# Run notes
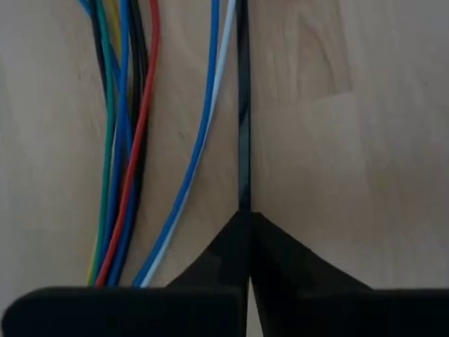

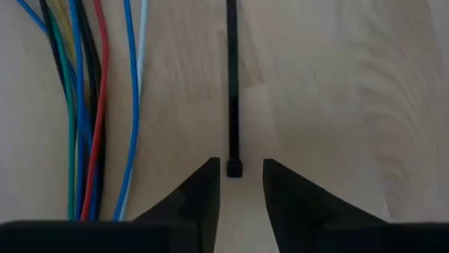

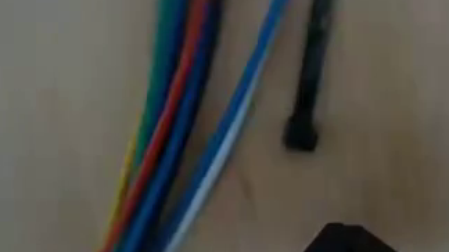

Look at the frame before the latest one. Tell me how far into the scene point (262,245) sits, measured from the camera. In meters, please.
about 0.12 m
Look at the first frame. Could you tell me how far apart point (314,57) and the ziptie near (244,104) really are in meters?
about 0.03 m
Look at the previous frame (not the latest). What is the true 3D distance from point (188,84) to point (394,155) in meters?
about 0.10 m
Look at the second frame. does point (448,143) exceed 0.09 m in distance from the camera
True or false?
true
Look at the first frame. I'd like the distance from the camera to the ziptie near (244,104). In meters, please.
about 0.11 m
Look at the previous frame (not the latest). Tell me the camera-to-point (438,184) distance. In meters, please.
about 0.12 m
